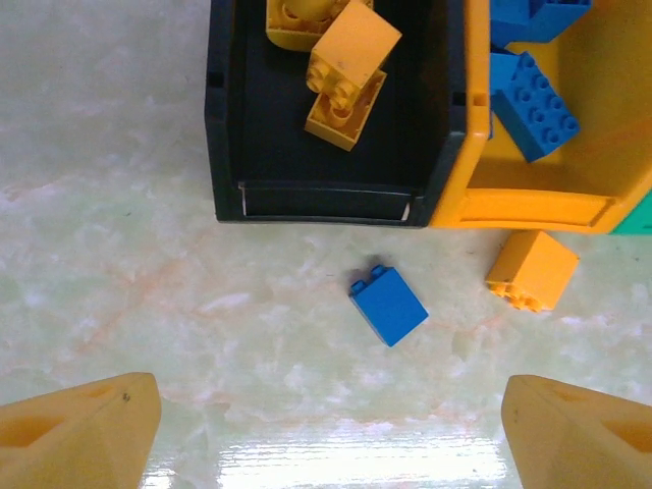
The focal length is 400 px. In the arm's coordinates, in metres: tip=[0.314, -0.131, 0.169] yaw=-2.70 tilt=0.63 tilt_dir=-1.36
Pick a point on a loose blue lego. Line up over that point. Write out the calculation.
Loose blue lego: at (387, 307)
Where the gripper would land: (289, 316)
Gap right in the picture ~ 0.058 m
Gap up in the picture ~ 0.007 m
Picture right, in the arm's axes = (cos(yaw), sin(yaw)) = (cos(-2.70), sin(-2.70)) = (-0.904, -0.427)
Picture up, in the arm's axes = (-sin(yaw), cos(yaw)) = (0.427, -0.904)
Move = gap right * picture right + gap up * picture up = 0.058 * (-0.904, -0.427) + 0.007 * (0.427, -0.904) = (-0.049, -0.031) m
Target = tip + move = (0.314, -0.131) + (-0.049, -0.031) = (0.265, -0.162) m
Length of the move = sqrt((-0.049)**2 + (-0.031)**2) = 0.058 m
Lined up to begin with (within 0.02 m)? 0.058 >= 0.02, so no
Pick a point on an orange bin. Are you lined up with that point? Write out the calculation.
Orange bin: at (530, 209)
Where the gripper would land: (289, 316)
Gap right in the picture ~ 0.137 m
Gap up in the picture ~ 0.066 m
Picture right, in the arm's axes = (cos(yaw), sin(yaw)) = (cos(-2.70), sin(-2.70)) = (-0.904, -0.427)
Picture up, in the arm's axes = (-sin(yaw), cos(yaw)) = (0.427, -0.904)
Move = gap right * picture right + gap up * picture up = 0.137 * (-0.904, -0.427) + 0.066 * (0.427, -0.904) = (-0.096, -0.118) m
Target = tip + move = (0.314, -0.131) + (-0.096, -0.118) = (0.218, -0.249) m
Length of the move = sqrt((-0.096)**2 + (-0.118)**2) = 0.152 m
Lined up (within 0.02 m)? 0.152 >= 0.02, so no
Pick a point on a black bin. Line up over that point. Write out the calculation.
Black bin: at (270, 143)
Where the gripper would land: (289, 316)
Gap right in the picture ~ -0.015 m
Gap up in the picture ~ 0.107 m
Picture right, in the arm's axes = (cos(yaw), sin(yaw)) = (cos(-2.70), sin(-2.70)) = (-0.904, -0.427)
Picture up, in the arm's axes = (-sin(yaw), cos(yaw)) = (0.427, -0.904)
Move = gap right * picture right + gap up * picture up = -0.015 * (-0.904, -0.427) + 0.107 * (0.427, -0.904) = (0.059, -0.090) m
Target = tip + move = (0.314, -0.131) + (0.059, -0.090) = (0.373, -0.221) m
Length of the move = sqrt(0.059**2 + (-0.090)**2) = 0.108 m
Lined up to begin with (within 0.02 m)? 0.108 >= 0.02, so no
